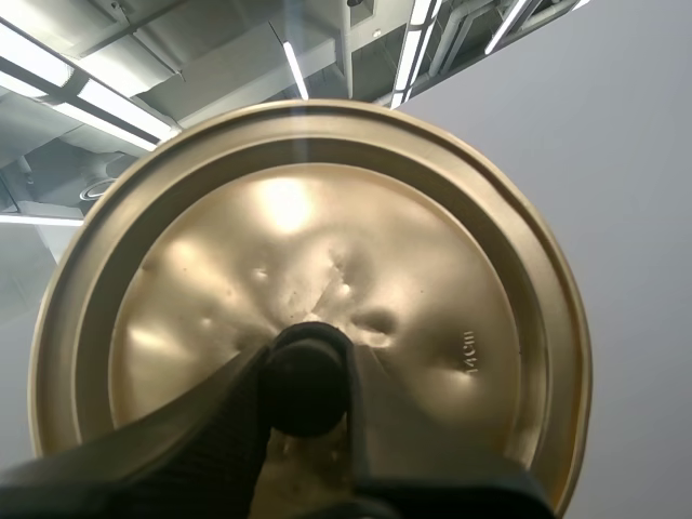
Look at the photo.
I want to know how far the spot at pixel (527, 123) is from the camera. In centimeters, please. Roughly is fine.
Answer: The spot at pixel (527, 123) sits about 34 cm away.
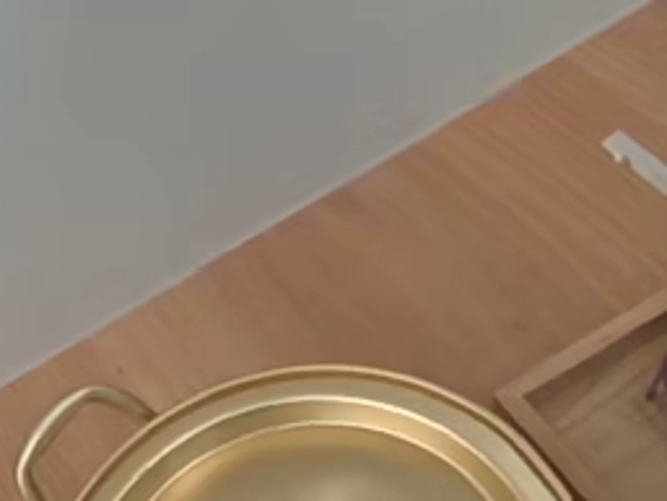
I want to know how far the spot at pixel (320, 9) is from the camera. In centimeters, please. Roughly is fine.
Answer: The spot at pixel (320, 9) sits about 42 cm away.
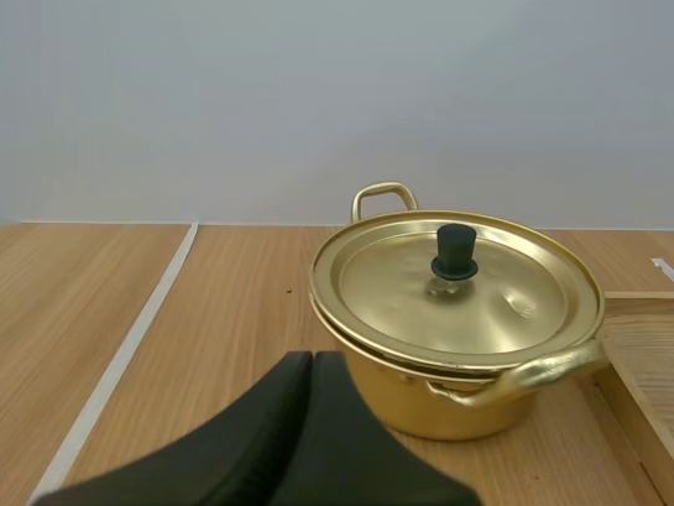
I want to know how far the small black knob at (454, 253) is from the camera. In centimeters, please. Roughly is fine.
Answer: The small black knob at (454, 253) sits about 27 cm away.
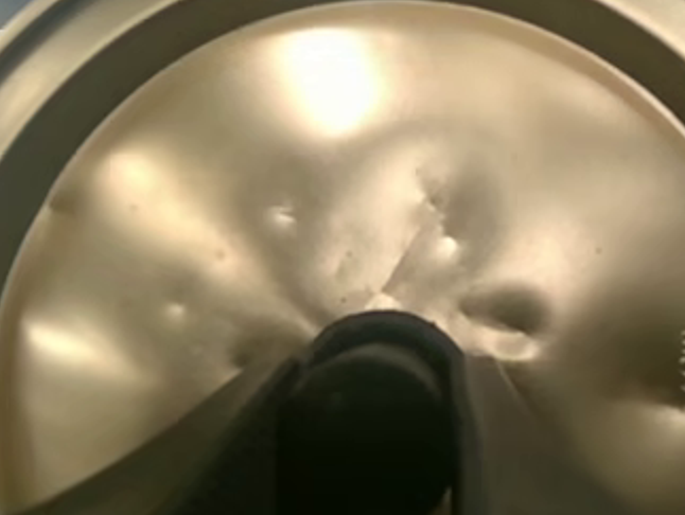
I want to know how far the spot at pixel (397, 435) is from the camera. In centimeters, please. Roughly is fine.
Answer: The spot at pixel (397, 435) sits about 12 cm away.
